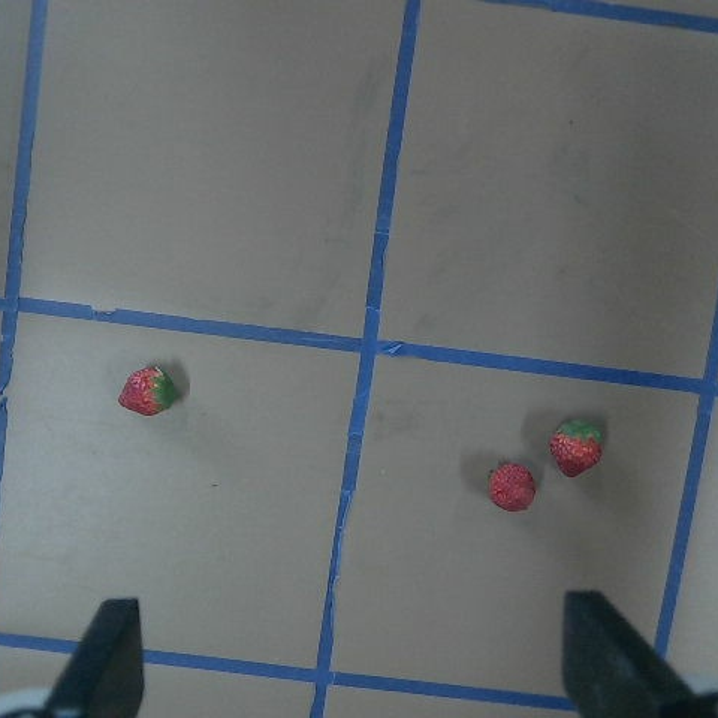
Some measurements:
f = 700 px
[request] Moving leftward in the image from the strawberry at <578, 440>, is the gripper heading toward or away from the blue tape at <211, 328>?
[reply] toward
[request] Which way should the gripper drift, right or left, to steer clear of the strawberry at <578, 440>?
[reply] left
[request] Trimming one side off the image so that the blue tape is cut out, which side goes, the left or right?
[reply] left
